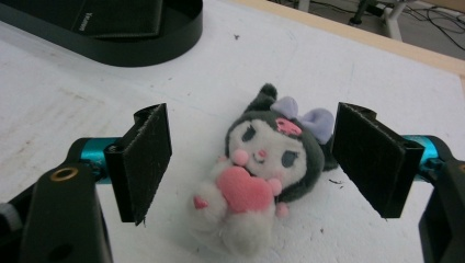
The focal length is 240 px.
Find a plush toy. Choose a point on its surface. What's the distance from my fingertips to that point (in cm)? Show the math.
Where the fingertips would meet: pixel (251, 145), depth ~ 11.2 cm
Plush toy: pixel (275, 161), depth ~ 14.4 cm
Ahead = object depth - fingertip depth = 14.4 - 11.2 = 3.2 cm
Right of the fingertips ~ 1.8 cm
Down from the fingertips ~ 1.2 cm
Distance = sqrt(ahead**2 + right**2 + down**2) = sqrt(3.2**2 + 1.8**2 + 1.2**2) = 3.9 cm
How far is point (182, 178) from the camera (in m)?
0.181
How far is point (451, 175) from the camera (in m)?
0.067
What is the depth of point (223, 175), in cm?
13.4
